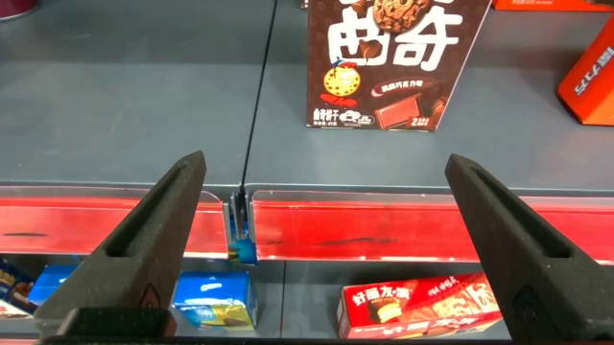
Of the red rail located at column 385, row 230 and the red pack located at column 421, row 302, the one with the larger depth is the red pack.
The camera is separated from the brown box located at column 389, row 62 by 21cm.
The actual distance between the brown box located at column 389, row 62 and the red pack located at column 421, row 302 is close to 41cm.
The blue pack located at column 216, row 297 sits 48cm from the camera.
